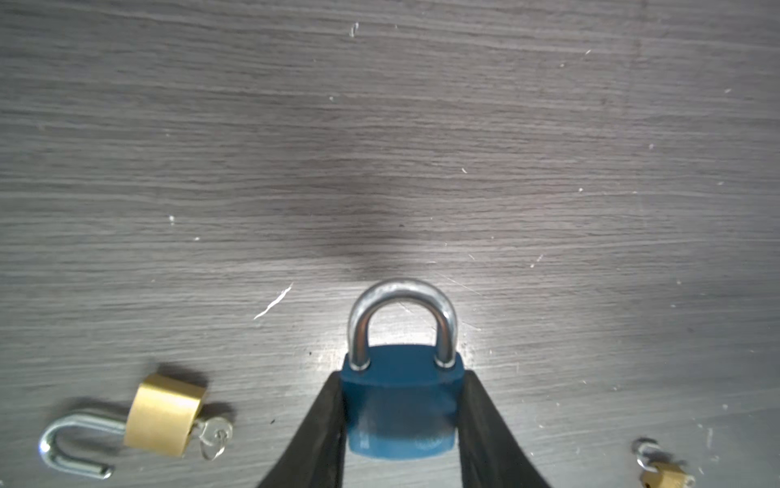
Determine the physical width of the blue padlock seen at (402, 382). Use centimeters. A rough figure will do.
4
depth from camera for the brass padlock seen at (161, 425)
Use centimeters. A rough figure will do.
13
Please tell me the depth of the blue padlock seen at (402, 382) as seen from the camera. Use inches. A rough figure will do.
3
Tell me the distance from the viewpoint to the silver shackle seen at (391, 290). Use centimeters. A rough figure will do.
7
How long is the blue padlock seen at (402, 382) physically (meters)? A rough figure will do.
0.05
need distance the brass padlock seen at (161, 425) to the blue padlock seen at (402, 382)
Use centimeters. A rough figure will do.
13
